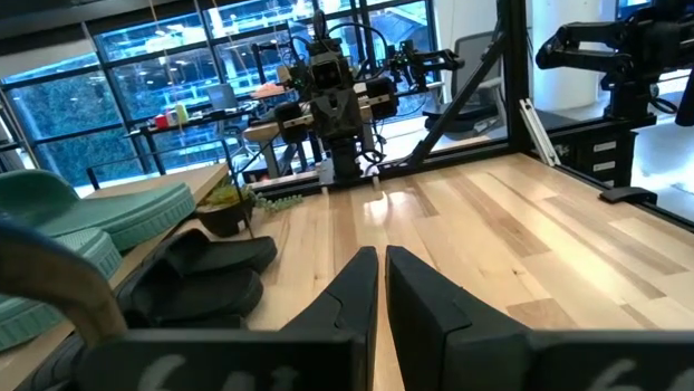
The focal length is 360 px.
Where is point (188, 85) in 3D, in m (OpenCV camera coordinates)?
(-1.867, -1.290, 4.248)

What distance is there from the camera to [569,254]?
402mm

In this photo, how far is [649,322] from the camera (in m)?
0.293

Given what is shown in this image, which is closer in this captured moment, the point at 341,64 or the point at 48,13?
the point at 341,64

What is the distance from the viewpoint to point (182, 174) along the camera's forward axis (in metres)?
0.498

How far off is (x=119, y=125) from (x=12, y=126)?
105.7 centimetres

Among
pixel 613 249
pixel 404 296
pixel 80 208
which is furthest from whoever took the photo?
pixel 613 249

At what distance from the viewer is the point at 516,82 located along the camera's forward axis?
721mm

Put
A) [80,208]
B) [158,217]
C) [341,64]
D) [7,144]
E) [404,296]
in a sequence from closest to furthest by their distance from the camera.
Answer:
[404,296] → [158,217] → [80,208] → [341,64] → [7,144]

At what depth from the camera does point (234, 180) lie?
0.669 m

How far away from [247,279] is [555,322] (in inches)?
12.92

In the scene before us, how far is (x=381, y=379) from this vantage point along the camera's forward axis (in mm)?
296

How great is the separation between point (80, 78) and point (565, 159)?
5.081 meters

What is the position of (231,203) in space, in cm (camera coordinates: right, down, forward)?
(-20.2, 1.5, 63.4)

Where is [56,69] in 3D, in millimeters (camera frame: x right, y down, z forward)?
(-3336, -1441, 4139)

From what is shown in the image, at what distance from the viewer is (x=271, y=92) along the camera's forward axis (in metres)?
2.485

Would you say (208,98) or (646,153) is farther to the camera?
(208,98)

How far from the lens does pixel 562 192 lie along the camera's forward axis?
21.48 inches

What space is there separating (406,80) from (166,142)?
3304 millimetres

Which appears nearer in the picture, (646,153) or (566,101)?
(646,153)

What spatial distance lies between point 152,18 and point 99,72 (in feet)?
2.883

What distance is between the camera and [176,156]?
440.4 cm

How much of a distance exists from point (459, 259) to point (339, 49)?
0.390 meters
